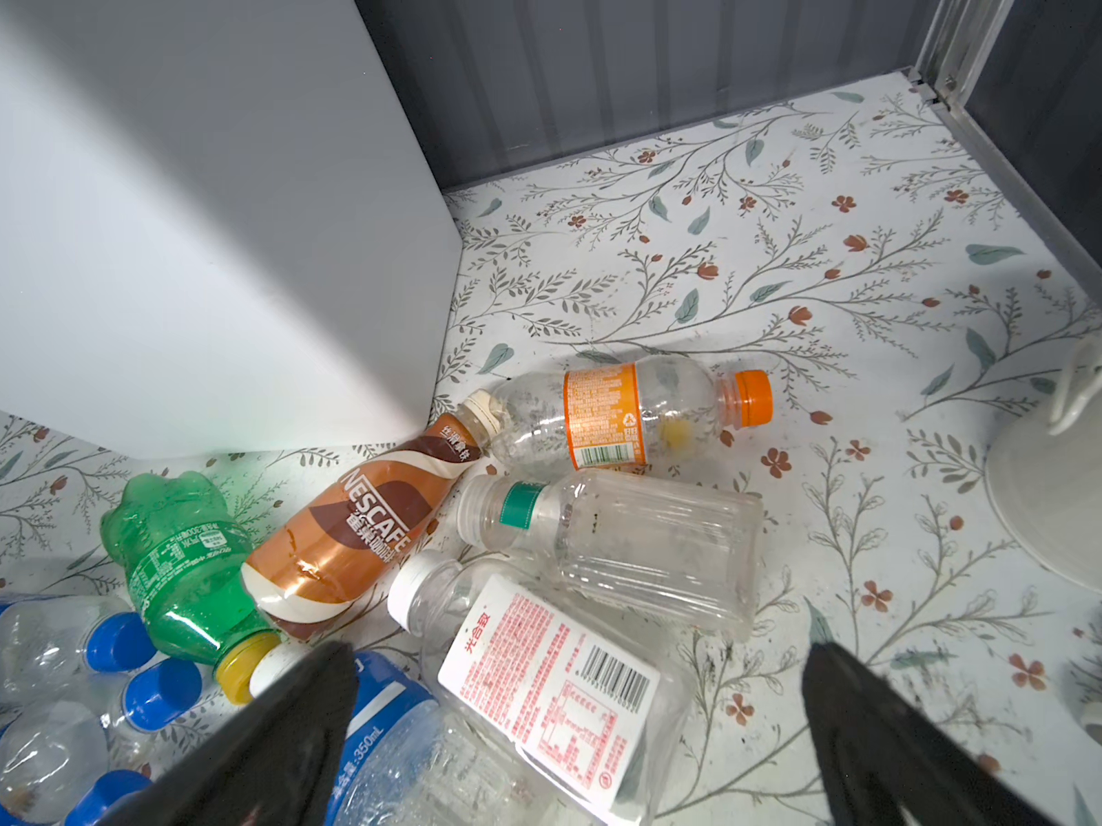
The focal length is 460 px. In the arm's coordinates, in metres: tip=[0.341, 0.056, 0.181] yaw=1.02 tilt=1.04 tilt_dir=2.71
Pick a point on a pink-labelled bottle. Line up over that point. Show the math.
Pink-labelled bottle: pixel (558, 701)
Spot straight below the gripper: (633, 690)
Error right in the image ≈ -0.033 m
Error up in the image ≈ -0.003 m
Image right, in the arm's axes = (cos(yaw), sin(yaw)) = (cos(1.02), sin(1.02)) = (0.523, 0.852)
Image up, in the arm's axes = (-sin(yaw), cos(yaw)) = (-0.852, 0.523)
Move = error right · image right + error up · image up = -0.033 · (0.523, 0.852) + (-0.003) · (-0.852, 0.523) = (-0.015, -0.030) m
Goal = tip + move = (0.341, 0.056) + (-0.015, -0.030) = (0.326, 0.026) m
Length of the move = √((-0.015)² + (-0.030)²) = 0.034 m
Lined up before moving (within 0.02 m)? 0.034 ≥ 0.02, so no
